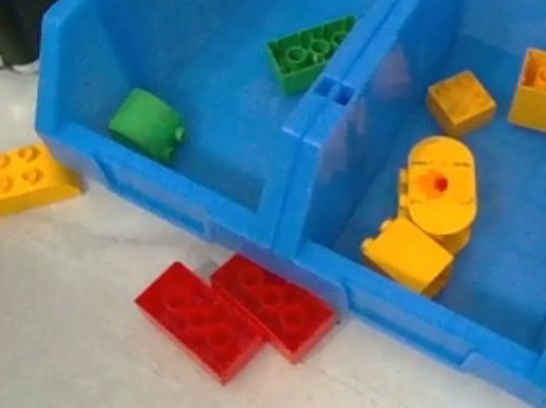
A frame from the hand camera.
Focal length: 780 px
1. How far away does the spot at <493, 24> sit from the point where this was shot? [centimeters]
49.3 centimeters
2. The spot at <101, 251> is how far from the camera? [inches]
18.4 inches
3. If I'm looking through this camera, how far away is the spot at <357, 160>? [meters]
0.421 meters
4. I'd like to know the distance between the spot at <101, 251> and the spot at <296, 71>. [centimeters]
16.2 centimeters
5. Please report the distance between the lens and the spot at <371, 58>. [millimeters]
379 millimeters
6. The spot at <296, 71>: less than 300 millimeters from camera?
no
